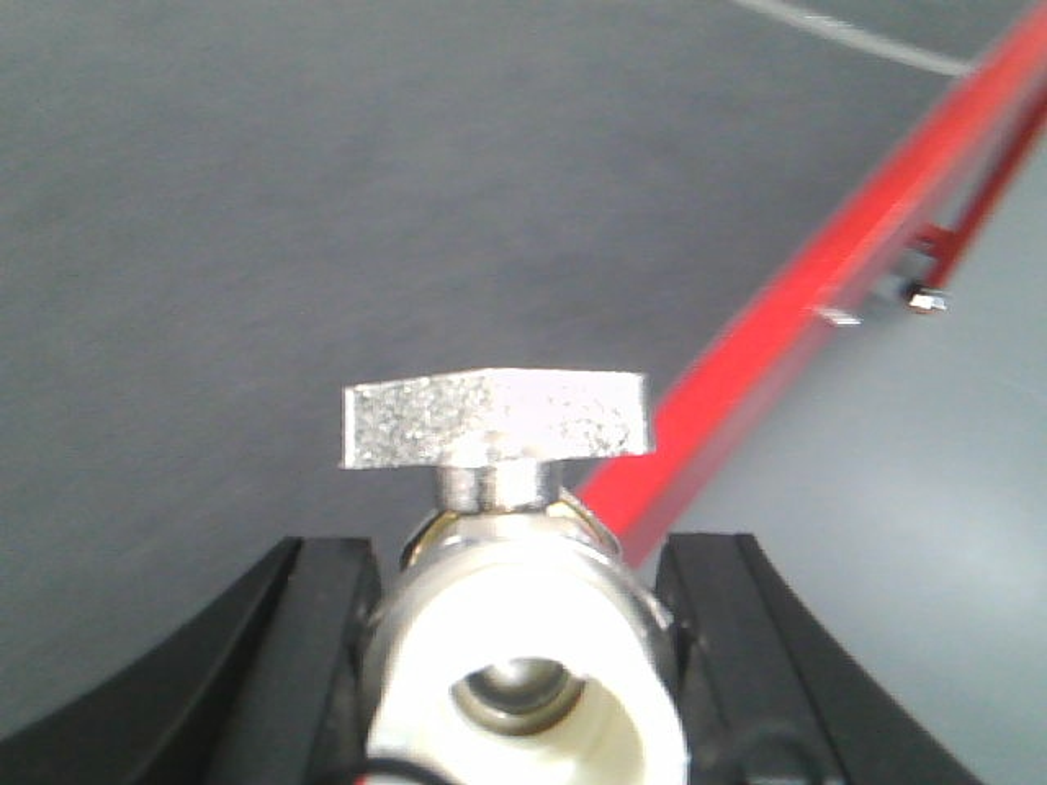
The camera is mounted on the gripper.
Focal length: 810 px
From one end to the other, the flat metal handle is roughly 45 mm.
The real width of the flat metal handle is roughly 13 mm.
